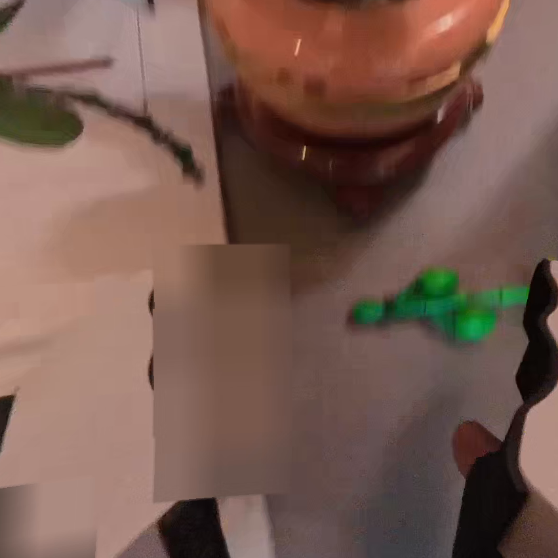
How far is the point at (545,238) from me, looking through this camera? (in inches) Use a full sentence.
From the lens, the point at (545,238) is about 7.0 in away.

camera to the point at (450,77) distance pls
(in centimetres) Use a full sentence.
The range from the camera to the point at (450,77) is 13.1 cm.

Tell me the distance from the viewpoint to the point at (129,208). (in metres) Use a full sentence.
The point at (129,208) appears at a camera distance of 0.197 m.

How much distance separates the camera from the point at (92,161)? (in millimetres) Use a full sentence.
From where the picture was taken, the point at (92,161) is about 205 mm away.

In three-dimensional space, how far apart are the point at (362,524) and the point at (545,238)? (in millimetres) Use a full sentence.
Going straight from the point at (362,524) to the point at (545,238) covers 115 mm.

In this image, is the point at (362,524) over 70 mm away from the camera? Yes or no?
Yes.

